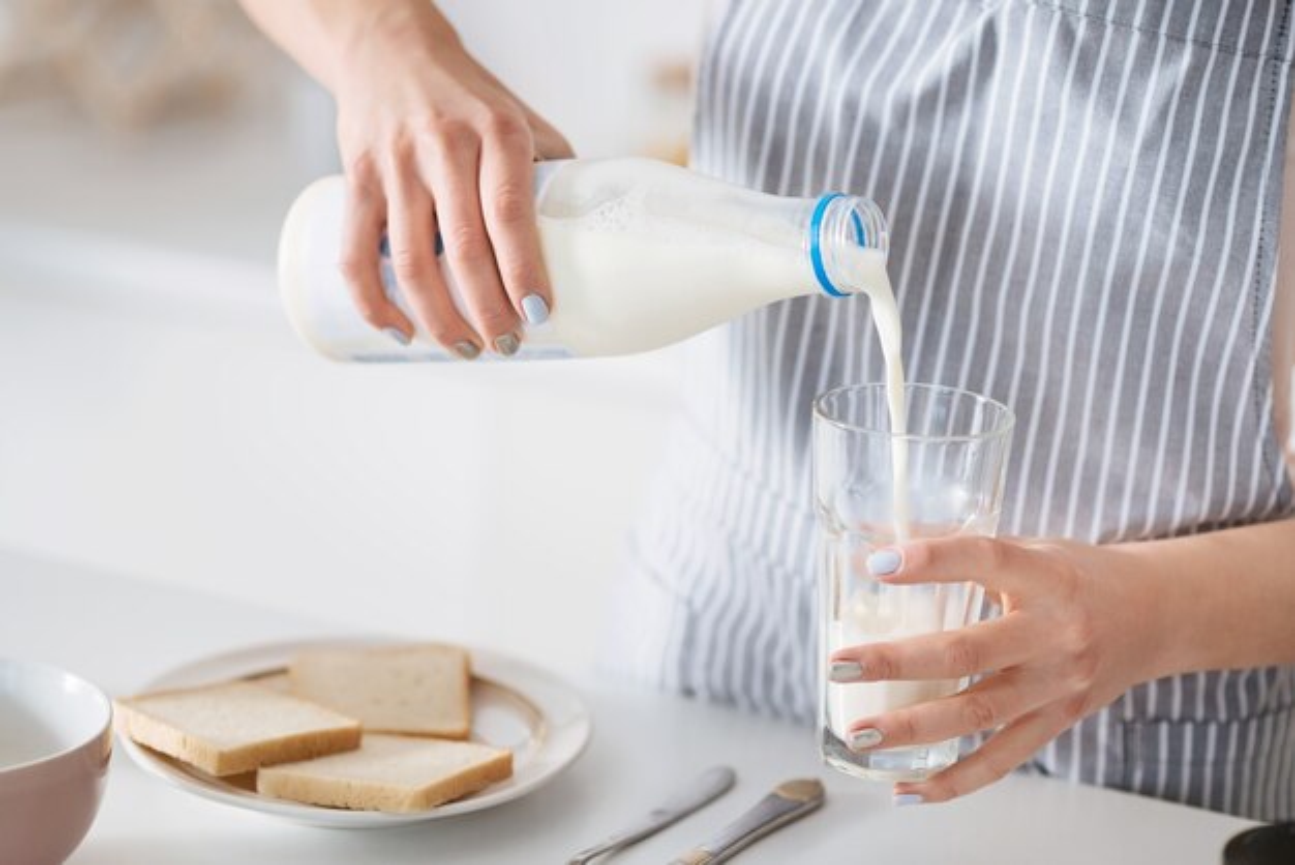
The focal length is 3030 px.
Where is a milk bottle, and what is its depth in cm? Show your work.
Pixel: (615, 259)
Edges: (280, 284), (888, 241)
Size in pixels = √((888 − 280)² + (284 − 241)²) = 610 px
Actual size ≈ 24.9 cm
Distance from the camera = focal length × actual size ÷ size in pixels = 3030 × 24.9 ÷ 610 = 123.7 cm
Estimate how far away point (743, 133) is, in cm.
144.1
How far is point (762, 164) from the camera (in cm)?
143.3
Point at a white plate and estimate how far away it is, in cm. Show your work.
Pixel: (497, 721)
Edges: (121, 737), (588, 729)
Size in pixels = √((588 − 121)² + (737 − 729)²) = 467 px
Actual size ≈ 21.1 cm
Distance from the camera = focal length × actual size ÷ size in pixels = 3030 × 21.1 ÷ 467 = 136.9 cm
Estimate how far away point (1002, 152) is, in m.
1.37
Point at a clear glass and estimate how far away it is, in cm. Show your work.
Pixel: (867, 526)
Edges: (867, 774), (917, 385)
Size in pixels = √((917 − 867)² + (774 − 385)²) = 392 px
Actual size ≈ 15.5 cm
Distance from the camera = focal length × actual size ÷ size in pixels = 3030 × 15.5 ÷ 392 = 119.8 cm
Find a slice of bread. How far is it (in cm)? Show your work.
Pixel: (389, 774)
Edges: (257, 785), (512, 764)
Size in pixels = √((512 − 257)² + (785 − 764)²) = 256 px
Actual size ≈ 10.7 cm
Distance from the camera = focal length × actual size ÷ size in pixels = 3030 × 10.7 ÷ 256 = 126.6 cm
